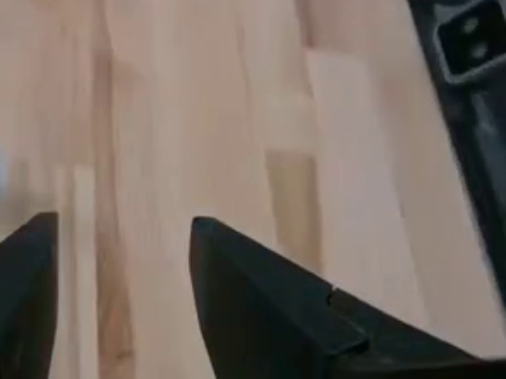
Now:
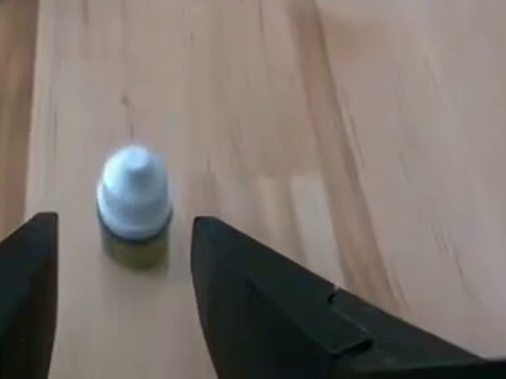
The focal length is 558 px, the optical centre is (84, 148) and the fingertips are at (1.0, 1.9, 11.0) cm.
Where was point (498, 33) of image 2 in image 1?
[209, 94]
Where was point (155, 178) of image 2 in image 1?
out of view
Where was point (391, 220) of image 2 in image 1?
[129, 205]
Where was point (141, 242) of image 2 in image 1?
out of view
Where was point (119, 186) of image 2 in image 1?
out of view
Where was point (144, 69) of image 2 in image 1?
out of view
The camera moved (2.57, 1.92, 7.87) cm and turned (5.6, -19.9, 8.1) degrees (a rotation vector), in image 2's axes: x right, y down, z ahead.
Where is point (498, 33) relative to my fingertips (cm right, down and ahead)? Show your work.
Match in image 1: (209, 94)
Lens distortion: small
Corrected for the turn = (209, 94) rotated by (-5.6, 19.9, -8.1) degrees = (431, 110)
Shift in y = 110 - 33 = 77 px
Pixels from centre = 110 - 148 = -38 px
Depth = (focal length × move down - pixels from centre × move ahead) / shift = (558 × 1.92 - (-38) × 7.87) / 77 = (1071.36 - (-299.06)) / 77 = 1370.42 / 77 = 17.8 cm
Right of the camera ≈ 13.4 cm
Down from the camera ≈ -3.7 cm
Offset = (right, down, depth) - fingertips = (13.4, -3.7, 17.8) - (1.0, 1.9, 11.0) = (12.4, -5.6, 6.8) cm
Would the fingertips close on that exact spot? no
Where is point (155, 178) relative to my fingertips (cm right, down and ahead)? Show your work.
Match in image 1: out of view, so can't triangulate
Estimated depth ≈ 12.2 cm
Right of the camera = (x - centre x) × depth / focal length = (155 - 84) × 12.2 / 558 = 1.6 cm
Down from the camera = (y - centre y) × depth / focal length = (178 - 148) × 12.2 / 558 = 0.7 cm
Offset = (right, down, depth) - fingertips = (1.6, 0.7, 12.2) - (1.0, 1.9, 11.0) = (0.6, -1.2, 1.2) cm
Would the fingertips close on that exact spot? no
